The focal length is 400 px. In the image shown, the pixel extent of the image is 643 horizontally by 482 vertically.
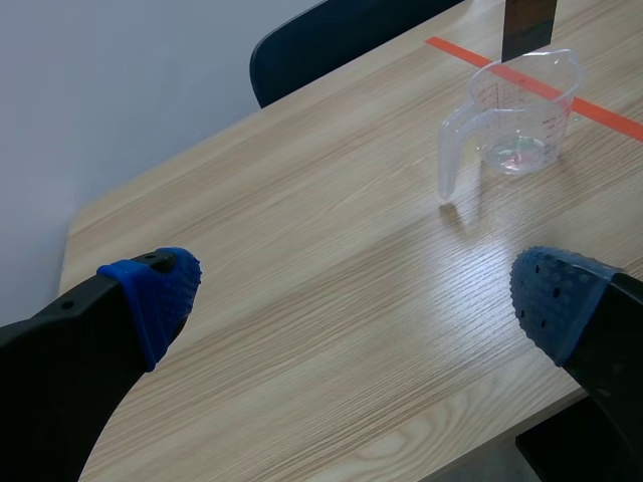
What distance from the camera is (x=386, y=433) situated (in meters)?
0.281

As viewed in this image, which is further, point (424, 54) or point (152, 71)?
point (152, 71)

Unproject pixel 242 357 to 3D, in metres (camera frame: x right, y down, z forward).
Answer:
(-0.076, 0.100, 0.362)

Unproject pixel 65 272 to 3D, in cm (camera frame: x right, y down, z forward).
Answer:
(-36.2, 3.3, 54.6)

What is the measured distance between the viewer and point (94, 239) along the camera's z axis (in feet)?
1.891

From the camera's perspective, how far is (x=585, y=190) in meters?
0.356

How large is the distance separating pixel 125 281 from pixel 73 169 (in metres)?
0.683

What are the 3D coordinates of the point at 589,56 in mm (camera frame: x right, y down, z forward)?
(320, -234, 473)

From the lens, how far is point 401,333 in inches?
12.86

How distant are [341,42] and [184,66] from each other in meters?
0.279

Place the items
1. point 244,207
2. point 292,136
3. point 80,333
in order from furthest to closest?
1. point 292,136
2. point 244,207
3. point 80,333

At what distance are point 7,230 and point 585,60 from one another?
0.791m

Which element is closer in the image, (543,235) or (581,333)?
(581,333)

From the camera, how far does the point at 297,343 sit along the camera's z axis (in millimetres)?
354

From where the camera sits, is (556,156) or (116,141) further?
(116,141)

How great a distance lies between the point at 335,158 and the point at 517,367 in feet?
1.088

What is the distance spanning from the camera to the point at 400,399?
294 mm

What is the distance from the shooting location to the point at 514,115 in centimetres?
33.2

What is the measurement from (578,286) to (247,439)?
0.958 ft

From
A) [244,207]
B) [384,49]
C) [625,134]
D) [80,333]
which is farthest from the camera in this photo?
[384,49]

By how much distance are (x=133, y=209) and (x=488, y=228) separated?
0.501 meters

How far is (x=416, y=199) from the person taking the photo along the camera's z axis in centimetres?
41.8

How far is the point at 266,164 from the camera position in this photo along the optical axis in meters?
0.555
